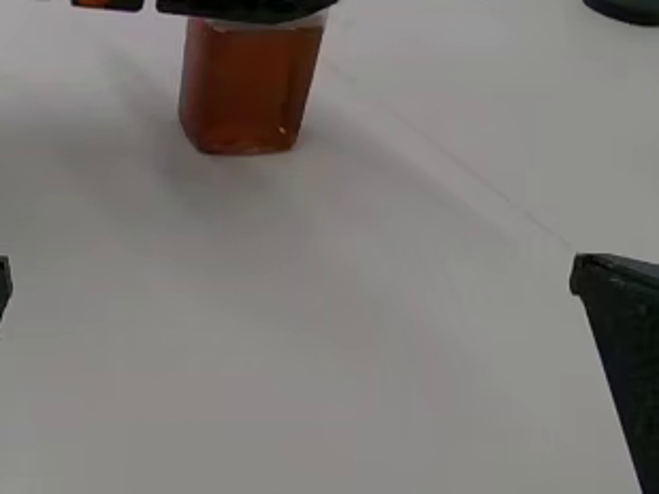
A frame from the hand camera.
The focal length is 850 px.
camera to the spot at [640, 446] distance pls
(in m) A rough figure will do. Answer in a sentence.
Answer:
The spot at [640, 446] lies at roughly 0.10 m from the camera.
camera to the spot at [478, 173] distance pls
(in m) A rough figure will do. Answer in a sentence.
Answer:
The spot at [478, 173] lies at roughly 0.45 m from the camera.
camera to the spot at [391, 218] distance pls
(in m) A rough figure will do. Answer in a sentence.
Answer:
The spot at [391, 218] lies at roughly 0.40 m from the camera.
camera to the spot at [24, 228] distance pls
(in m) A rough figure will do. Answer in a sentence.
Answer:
The spot at [24, 228] lies at roughly 0.33 m from the camera.
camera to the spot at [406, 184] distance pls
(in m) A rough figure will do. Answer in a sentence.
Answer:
The spot at [406, 184] lies at roughly 0.43 m from the camera.
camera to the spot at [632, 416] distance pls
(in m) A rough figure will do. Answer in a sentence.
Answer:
The spot at [632, 416] lies at roughly 0.10 m from the camera.
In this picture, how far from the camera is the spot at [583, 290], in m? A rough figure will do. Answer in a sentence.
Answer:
The distance between the lens and the spot at [583, 290] is 0.11 m.
